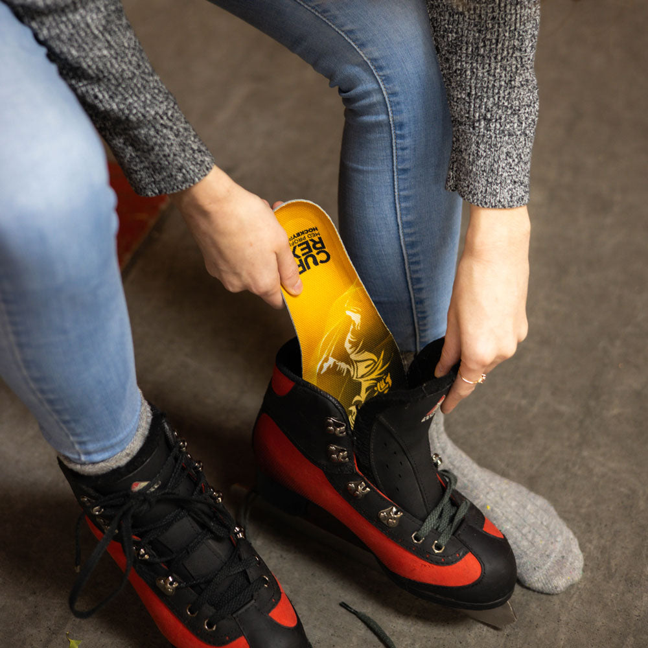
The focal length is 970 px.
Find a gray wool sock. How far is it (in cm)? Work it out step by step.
Location: (516, 518)
Opposite edges: (431, 425), (575, 582)
Apparent size = sqrt((575 - 431)**2 + (582 - 425)**2) = 213 px
Real size ~ 19.1 cm
Distance from the camera = focal length * real size / apparent size = 970 * 19.1 / 213 = 87.0 cm
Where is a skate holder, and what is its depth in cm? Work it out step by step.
Location: (330, 538)
Opposite edges: (229, 494), (514, 622)
Apparent size = sqrt((514 - 229)**2 + (622 - 494)**2) = 312 px
Real size ~ 27.5 cm
Distance from the camera = focal length * real size / apparent size = 970 * 27.5 / 312 = 85.5 cm
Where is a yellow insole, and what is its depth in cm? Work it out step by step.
Location: (335, 315)
Opposite edges: (296, 200), (366, 398)
Apparent size = sqrt((366 - 296)**2 + (398 - 200)**2) = 210 px
Real size ~ 18.1 cm
Distance from the camera = focal length * real size / apparent size = 970 * 18.1 / 210 = 83.6 cm
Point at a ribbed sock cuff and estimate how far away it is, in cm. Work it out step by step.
Location: (120, 454)
Opposite edges: (81, 474), (151, 417)
Apparent size = sqrt((151 - 81)**2 + (474 - 417)**2) = 90 px
Real size ~ 6.7 cm
Distance from the camera = focal length * real size / apparent size = 970 * 6.7 / 90 = 72.2 cm
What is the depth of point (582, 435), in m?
0.965
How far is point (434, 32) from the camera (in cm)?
78.4
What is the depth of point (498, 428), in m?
0.972
